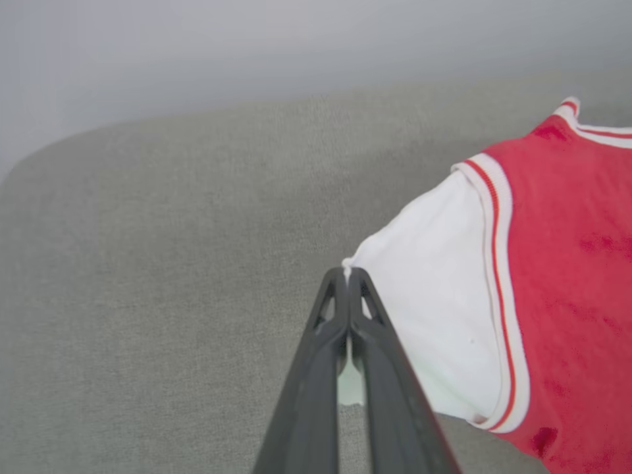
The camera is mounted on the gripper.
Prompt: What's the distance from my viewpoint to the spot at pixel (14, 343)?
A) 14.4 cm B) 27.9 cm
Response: B)

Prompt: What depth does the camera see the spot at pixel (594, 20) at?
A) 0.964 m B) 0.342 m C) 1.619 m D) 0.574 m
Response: B)

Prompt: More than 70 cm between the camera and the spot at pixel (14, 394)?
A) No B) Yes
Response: A)

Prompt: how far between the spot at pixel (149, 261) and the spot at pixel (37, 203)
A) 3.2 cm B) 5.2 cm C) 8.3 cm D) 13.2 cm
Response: D)

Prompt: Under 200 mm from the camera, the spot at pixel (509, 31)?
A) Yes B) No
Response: B)

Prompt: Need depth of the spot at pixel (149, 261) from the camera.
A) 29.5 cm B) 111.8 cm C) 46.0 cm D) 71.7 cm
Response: A)

